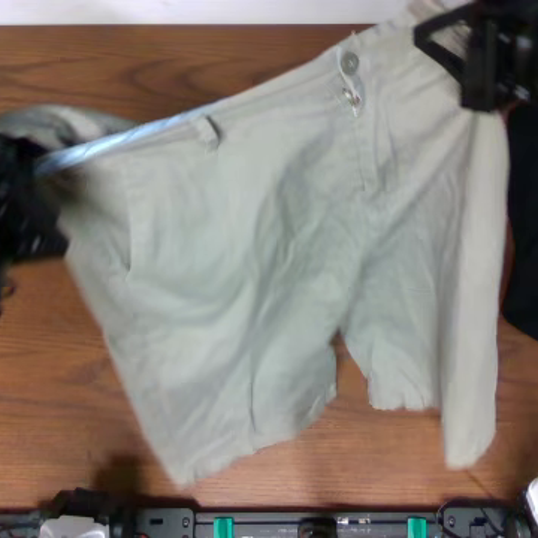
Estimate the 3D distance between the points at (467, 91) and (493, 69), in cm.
2.8
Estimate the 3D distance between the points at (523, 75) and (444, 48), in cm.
8.3
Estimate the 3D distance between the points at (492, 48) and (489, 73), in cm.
1.6
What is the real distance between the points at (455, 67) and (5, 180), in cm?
32.7
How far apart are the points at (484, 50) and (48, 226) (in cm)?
29.5
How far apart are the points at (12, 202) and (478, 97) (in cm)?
30.4
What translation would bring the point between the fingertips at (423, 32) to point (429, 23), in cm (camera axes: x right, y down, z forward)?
0.1, -0.1, -1.6
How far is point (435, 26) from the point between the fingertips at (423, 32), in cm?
2.1
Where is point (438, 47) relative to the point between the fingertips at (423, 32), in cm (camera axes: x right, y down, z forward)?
0.8, 1.7, -1.5
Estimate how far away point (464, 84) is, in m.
0.47
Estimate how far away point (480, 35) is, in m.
0.43
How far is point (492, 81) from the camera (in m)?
0.45
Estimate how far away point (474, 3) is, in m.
0.46
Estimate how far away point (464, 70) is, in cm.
49.7
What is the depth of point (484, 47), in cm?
43.6
